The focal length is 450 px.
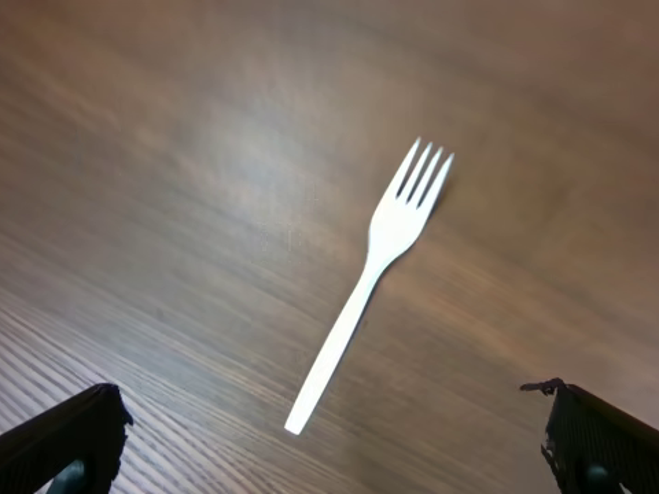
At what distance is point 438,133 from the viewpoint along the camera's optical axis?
24.6 cm

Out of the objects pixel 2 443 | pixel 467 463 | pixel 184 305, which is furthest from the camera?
pixel 184 305

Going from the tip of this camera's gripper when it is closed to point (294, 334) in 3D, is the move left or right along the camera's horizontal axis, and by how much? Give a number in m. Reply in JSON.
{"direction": "left", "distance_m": 0.021}

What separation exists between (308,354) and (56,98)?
220 millimetres

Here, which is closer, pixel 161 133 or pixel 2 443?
pixel 2 443

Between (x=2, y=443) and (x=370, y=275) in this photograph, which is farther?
(x=370, y=275)

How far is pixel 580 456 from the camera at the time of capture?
0.271 feet

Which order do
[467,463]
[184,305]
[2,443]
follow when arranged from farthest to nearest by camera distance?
[184,305], [467,463], [2,443]

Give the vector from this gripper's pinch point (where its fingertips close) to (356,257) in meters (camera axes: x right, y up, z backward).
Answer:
(0.014, 0.028, -0.152)

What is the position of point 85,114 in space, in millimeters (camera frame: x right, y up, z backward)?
(-149, 81, -274)

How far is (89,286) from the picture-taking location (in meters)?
0.27

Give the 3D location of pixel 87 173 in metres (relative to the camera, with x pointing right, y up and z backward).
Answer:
(-0.146, 0.044, -0.271)

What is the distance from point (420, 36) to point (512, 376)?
0.19m

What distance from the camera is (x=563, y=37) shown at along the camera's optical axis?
0.789ft

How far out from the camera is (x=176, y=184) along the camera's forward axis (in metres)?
0.26

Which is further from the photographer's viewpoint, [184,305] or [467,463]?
[184,305]

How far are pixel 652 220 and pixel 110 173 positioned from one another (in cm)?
30.6

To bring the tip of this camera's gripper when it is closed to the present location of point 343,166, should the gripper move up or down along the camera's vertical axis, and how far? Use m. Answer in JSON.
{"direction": "up", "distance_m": 0.079}

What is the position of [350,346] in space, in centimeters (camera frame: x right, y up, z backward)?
(1.2, -5.5, -24.5)

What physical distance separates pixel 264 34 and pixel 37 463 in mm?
250

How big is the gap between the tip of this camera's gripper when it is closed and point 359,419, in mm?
159

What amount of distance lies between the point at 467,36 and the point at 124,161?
21.2 centimetres

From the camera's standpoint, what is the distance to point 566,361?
230 millimetres

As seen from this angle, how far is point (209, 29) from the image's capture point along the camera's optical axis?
0.27m

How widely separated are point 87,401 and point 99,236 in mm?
209

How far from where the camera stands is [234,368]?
0.25 metres

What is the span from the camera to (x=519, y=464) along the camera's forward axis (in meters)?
0.23
